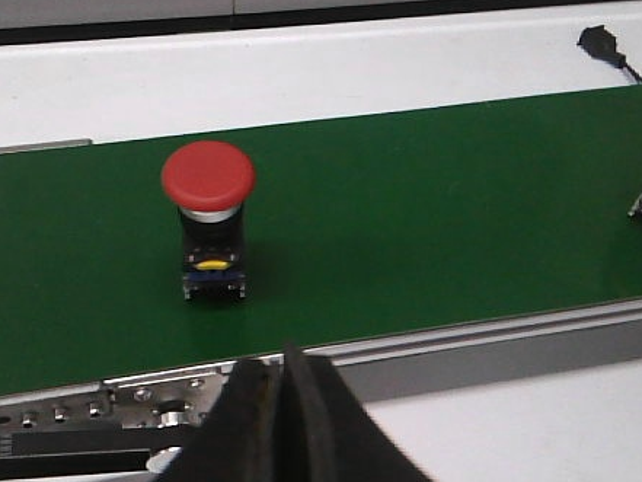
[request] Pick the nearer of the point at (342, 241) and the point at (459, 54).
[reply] point at (342, 241)
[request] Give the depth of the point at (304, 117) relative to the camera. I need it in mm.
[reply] 527
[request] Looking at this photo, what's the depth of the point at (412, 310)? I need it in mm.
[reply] 350
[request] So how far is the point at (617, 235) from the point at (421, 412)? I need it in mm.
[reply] 140
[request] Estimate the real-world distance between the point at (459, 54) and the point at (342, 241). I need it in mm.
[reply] 274
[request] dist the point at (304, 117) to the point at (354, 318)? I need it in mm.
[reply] 225
